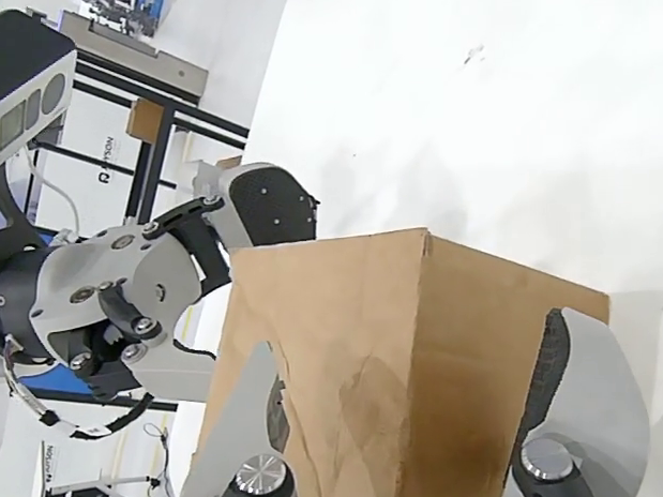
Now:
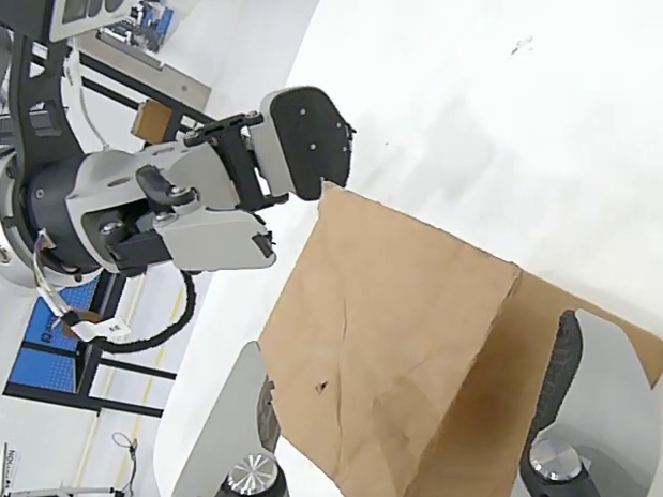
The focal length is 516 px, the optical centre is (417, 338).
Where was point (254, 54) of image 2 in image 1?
[247, 33]
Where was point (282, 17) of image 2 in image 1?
out of view
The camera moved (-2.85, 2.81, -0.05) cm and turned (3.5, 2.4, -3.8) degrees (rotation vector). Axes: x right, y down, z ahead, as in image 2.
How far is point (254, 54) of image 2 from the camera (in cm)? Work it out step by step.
In image 1: (247, 33)
Lens distortion: too large to triangulate
Depth by eye ≈ 291.5 cm
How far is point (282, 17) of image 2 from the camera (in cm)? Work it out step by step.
In image 1: out of view, so can't triangulate
Depth by eye ≈ 270.0 cm
